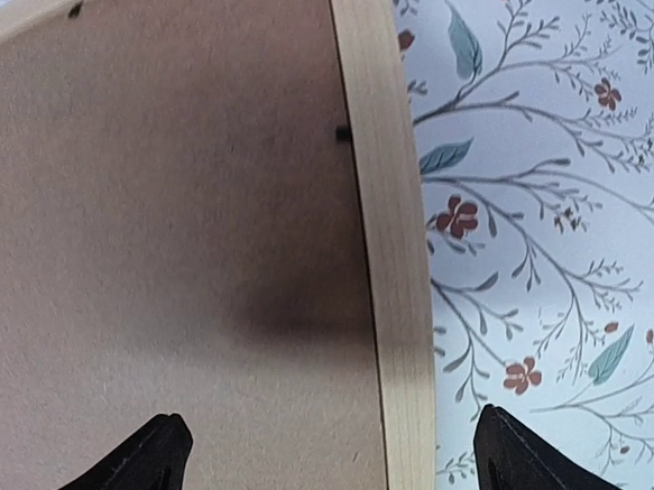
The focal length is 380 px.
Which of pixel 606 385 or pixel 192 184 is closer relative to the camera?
pixel 192 184

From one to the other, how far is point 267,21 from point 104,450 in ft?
0.601

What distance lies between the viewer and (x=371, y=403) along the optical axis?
124mm

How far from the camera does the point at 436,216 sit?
0.134m

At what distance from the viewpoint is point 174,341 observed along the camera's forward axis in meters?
0.121

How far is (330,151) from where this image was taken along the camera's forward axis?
113 mm

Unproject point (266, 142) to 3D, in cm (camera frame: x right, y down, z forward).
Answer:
(-1.9, -3.1, 11.3)

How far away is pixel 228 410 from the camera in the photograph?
12.5 centimetres

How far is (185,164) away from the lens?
0.115 meters

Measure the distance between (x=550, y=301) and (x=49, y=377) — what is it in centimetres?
21.4

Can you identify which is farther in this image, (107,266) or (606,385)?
(606,385)

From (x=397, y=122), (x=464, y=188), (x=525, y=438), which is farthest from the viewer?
(x=464, y=188)

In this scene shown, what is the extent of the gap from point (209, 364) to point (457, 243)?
3.86 inches

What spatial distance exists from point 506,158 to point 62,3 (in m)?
0.184

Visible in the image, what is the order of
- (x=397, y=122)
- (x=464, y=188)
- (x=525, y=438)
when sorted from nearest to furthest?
(x=525, y=438) → (x=397, y=122) → (x=464, y=188)

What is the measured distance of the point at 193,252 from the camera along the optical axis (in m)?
0.118

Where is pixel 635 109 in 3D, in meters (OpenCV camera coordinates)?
(0.137, -0.060, 0.124)

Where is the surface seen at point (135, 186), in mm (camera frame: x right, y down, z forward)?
(-64, -19, 116)

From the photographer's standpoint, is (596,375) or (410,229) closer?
(410,229)

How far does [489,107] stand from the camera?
0.128 meters

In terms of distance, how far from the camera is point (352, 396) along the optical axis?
12.4 centimetres

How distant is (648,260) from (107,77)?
0.237 meters
